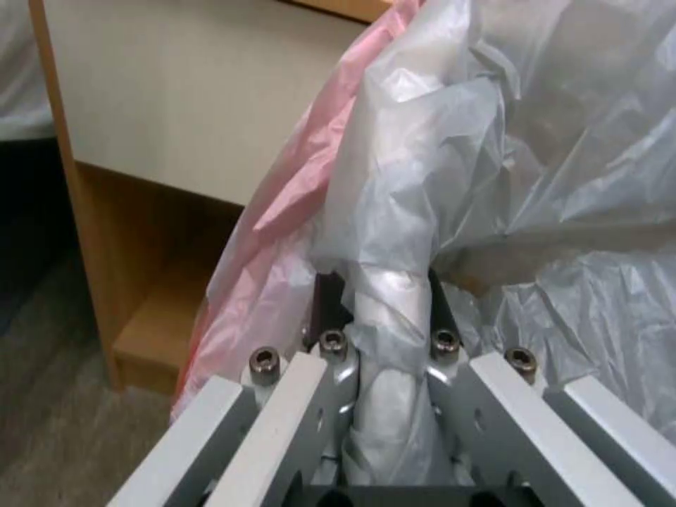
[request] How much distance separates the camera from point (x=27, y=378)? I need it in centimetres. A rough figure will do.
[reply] about 47 centimetres
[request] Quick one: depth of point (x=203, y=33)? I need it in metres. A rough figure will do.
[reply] about 0.28 metres
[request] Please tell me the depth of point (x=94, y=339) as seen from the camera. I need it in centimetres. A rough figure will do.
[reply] about 53 centimetres
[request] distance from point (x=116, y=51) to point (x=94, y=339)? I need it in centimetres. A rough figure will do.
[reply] about 38 centimetres
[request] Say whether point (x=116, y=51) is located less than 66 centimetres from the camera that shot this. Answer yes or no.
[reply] yes
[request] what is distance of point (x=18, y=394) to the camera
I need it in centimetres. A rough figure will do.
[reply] about 46 centimetres
